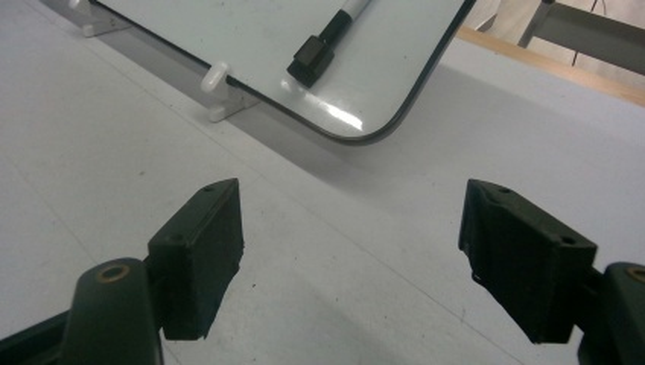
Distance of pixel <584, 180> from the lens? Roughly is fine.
230 millimetres
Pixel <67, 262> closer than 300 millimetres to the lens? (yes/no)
yes
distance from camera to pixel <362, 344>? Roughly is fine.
142 millimetres
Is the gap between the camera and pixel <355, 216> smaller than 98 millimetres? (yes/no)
no
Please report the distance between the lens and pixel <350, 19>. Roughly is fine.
189 millimetres
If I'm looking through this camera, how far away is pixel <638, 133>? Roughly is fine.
275 millimetres
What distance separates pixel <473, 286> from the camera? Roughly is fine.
166 millimetres
